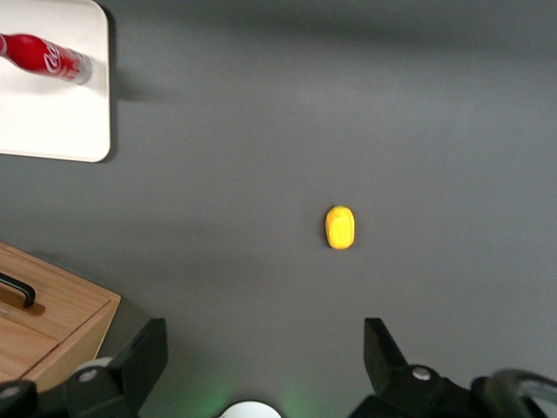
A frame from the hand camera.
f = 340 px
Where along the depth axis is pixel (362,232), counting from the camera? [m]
Roughly 0.645 m from the viewpoint.

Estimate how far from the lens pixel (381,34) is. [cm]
Roughly 56.6 cm from the viewpoint.

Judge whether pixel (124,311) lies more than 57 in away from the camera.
Nope

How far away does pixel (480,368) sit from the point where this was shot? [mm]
Depth: 718 mm.

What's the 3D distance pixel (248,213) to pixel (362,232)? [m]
Roughly 0.221 m in a straight line.

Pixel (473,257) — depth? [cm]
Depth: 65.8 cm.

